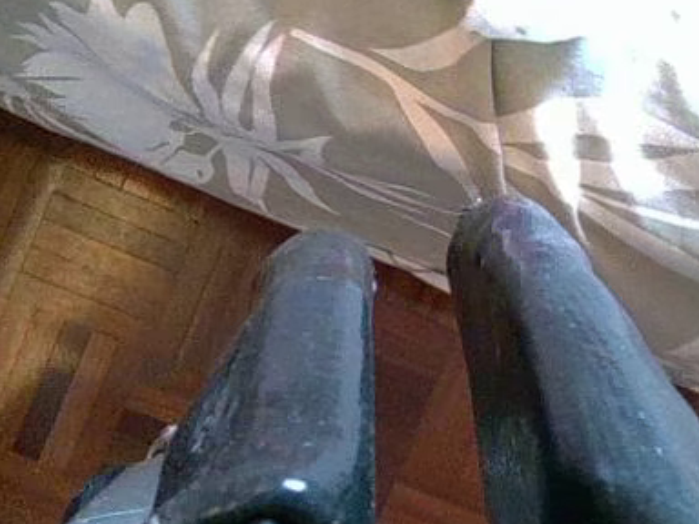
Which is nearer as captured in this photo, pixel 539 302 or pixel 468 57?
pixel 539 302

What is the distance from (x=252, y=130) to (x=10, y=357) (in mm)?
446

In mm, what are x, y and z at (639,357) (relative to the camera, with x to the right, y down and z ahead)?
(26, 9, 64)

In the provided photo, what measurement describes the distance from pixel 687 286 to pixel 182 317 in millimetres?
463

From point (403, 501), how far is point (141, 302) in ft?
1.02

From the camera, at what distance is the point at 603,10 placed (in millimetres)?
254

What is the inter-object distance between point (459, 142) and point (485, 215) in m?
0.21

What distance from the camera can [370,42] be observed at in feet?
0.88

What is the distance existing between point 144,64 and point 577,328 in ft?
0.97

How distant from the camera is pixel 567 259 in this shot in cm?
7.5

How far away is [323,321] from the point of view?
0.07 m

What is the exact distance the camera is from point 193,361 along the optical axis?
67.5 cm

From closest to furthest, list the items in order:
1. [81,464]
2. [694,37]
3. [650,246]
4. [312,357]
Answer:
[312,357], [694,37], [650,246], [81,464]

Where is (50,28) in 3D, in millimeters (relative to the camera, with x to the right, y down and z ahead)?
(-126, -98, 325)

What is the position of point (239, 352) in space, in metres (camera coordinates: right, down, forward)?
(-0.010, 0.008, 0.068)

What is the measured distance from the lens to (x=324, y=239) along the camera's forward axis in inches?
3.39

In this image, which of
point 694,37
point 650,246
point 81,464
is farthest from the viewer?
point 81,464

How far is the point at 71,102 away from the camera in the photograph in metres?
0.41

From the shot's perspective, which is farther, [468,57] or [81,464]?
[81,464]

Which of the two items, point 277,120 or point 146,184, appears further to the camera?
point 146,184

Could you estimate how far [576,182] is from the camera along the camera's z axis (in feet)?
0.96

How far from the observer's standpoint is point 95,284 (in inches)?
26.54
